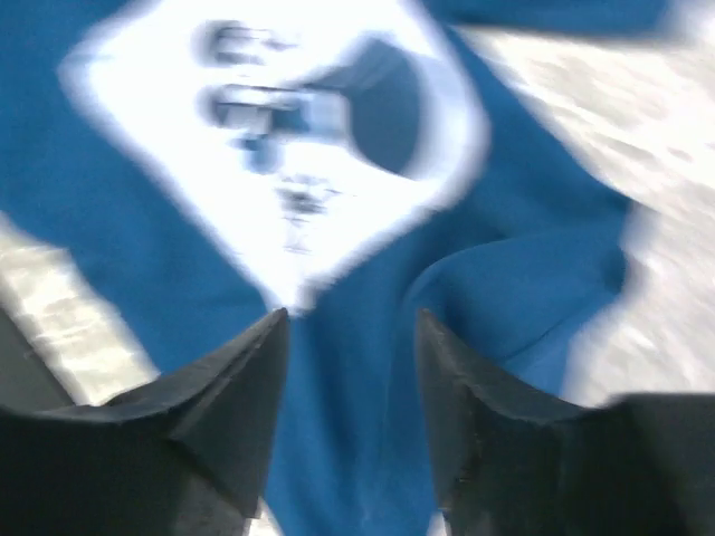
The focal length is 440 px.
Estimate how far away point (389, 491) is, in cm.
28.7
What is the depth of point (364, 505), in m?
0.282
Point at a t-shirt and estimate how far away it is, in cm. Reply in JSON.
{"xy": [231, 161], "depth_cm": 24.6}
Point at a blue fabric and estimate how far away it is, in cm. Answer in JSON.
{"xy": [515, 267], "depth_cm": 25.4}
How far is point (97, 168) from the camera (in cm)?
23.9
